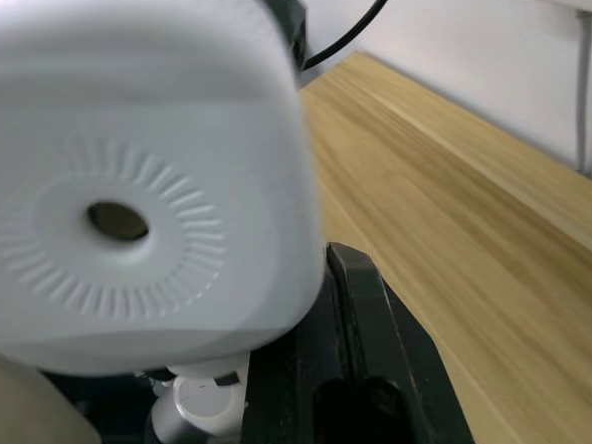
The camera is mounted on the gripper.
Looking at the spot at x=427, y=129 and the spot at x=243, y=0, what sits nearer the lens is the spot at x=243, y=0.
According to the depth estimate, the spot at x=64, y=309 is 6.3 centimetres from the camera.
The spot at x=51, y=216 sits 5.7 centimetres from the camera.
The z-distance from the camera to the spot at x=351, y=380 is 6.0 centimetres.
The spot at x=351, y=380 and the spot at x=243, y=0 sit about 6.4 centimetres from each other.
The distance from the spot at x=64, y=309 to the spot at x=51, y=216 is 1.6 centimetres.
